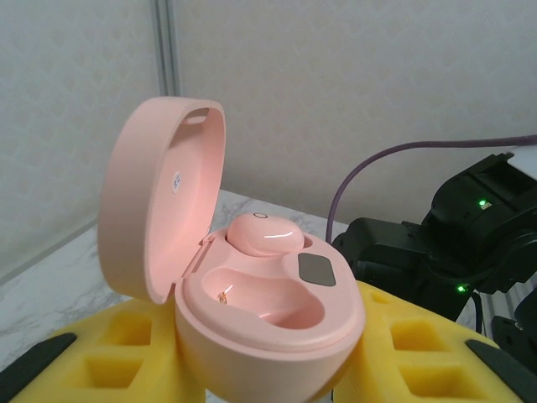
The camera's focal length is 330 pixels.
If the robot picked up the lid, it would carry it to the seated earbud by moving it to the right in the frame.
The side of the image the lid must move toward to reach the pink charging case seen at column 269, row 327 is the right.
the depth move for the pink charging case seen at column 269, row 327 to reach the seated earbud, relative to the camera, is farther
